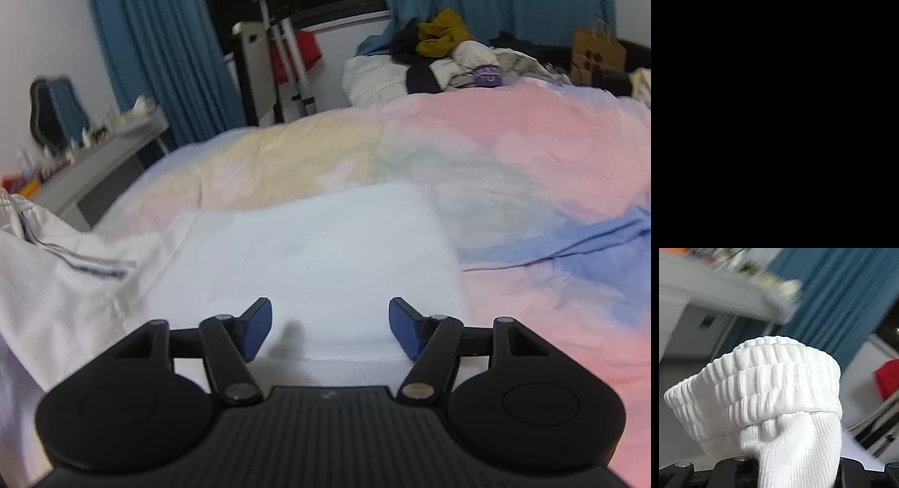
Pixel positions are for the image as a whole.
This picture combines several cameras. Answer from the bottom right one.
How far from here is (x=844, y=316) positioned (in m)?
1.715

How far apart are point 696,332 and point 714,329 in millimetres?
156

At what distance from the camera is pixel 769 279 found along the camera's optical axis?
166.6cm

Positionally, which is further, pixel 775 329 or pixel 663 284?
pixel 775 329

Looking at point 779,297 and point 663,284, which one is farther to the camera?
point 779,297

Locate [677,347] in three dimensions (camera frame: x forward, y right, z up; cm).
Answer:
(182.6, -72.2, 15.1)

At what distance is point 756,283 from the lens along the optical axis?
4.544 ft

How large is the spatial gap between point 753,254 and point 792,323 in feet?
1.841

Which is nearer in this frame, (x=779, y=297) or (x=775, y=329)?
(x=779, y=297)

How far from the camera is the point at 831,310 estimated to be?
1797 mm

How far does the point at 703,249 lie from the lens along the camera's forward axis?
1237mm

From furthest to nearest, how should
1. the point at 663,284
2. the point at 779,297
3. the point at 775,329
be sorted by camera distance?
1. the point at 775,329
2. the point at 779,297
3. the point at 663,284

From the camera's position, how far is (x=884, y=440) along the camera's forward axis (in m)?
1.351

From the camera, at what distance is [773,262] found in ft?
6.357

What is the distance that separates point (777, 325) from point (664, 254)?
3.748 ft

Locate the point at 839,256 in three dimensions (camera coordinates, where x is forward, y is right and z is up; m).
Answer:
(1.731, 0.412, 0.776)

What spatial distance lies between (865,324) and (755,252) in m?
0.875

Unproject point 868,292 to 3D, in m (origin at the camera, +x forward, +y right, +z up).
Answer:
(1.641, 0.574, 0.496)

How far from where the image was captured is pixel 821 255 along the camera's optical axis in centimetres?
179.6

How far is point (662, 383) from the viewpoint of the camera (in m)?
1.624

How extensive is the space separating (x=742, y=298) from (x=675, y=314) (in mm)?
390

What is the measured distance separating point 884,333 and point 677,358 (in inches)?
57.99

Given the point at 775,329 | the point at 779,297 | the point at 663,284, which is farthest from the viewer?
the point at 775,329
